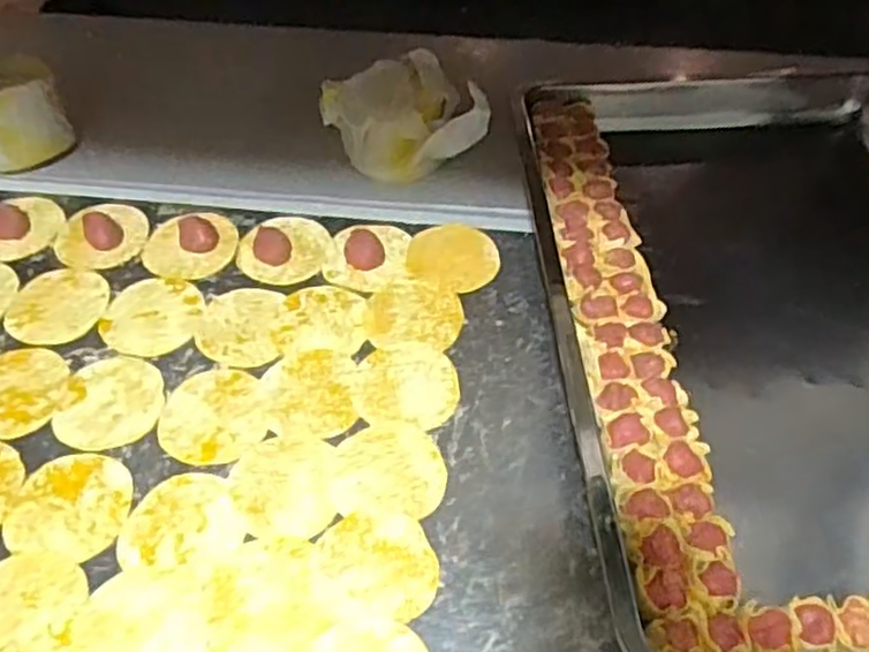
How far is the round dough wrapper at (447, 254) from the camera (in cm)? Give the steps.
Opposite edges: (405, 258), (501, 259)
Real size ≈ 8.7 cm
Size in pixels = √((501 − 405)² + (259 − 258)²) = 96 px
Focal length ≈ 800 px
Distance = focal length × real size / size in pixels = 800 × 8.7 / 96 = 72.5 cm
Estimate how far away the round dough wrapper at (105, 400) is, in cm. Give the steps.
Opposite edges: (55, 412), (161, 412)
Real size ≈ 8.3 cm
Size in pixels = 161 − 55 = 106 px
Distance = focal length × real size / size in pixels = 800 × 8.3 / 106 = 62.6 cm
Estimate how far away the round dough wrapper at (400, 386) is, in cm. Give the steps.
Opposite edges: (352, 387), (460, 387)
Real size ≈ 8.6 cm
Size in pixels = 460 − 352 = 108 px
Distance = focal length × real size / size in pixels = 800 × 8.6 / 108 = 63.7 cm
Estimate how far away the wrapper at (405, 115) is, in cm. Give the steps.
Opposite edges: (343, 147), (485, 93)
Real size ≈ 14.9 cm
Size in pixels = √((485 − 343)² + (147 − 93)²) = 152 px
Distance = focal length × real size / size in pixels = 800 × 14.9 / 152 = 78.4 cm
